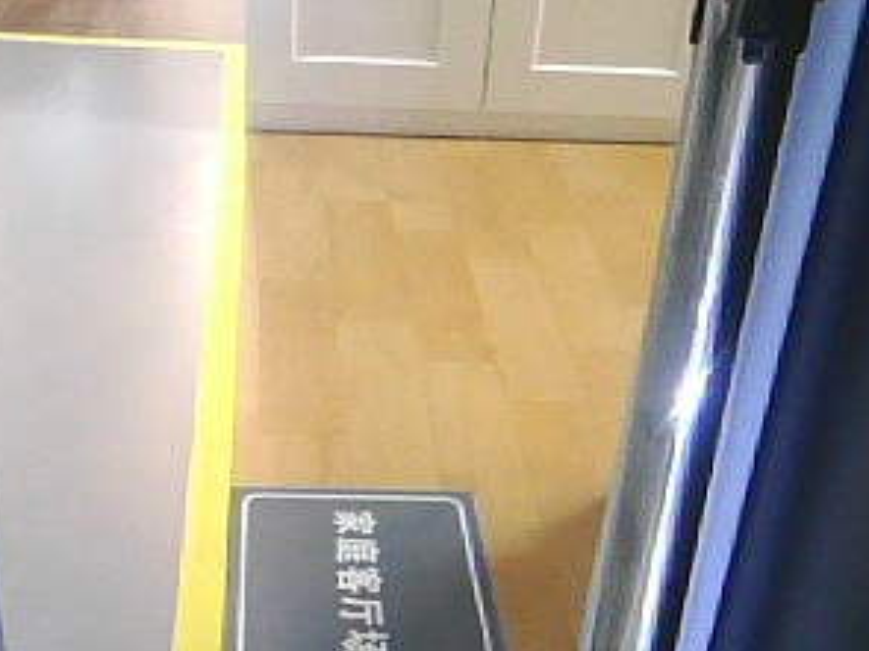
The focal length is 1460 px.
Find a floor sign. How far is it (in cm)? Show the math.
Position in the image: (366, 605)
Endpoints: (231, 608), (493, 608)
Apparent size = 493 - 231 = 262 px
True size ≈ 29.6 cm
Depth = focal length * true size / apparent size = 1460 * 29.6 / 262 = 164.9 cm
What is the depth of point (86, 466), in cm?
188.1
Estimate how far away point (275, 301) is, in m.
2.324
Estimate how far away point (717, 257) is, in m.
0.895
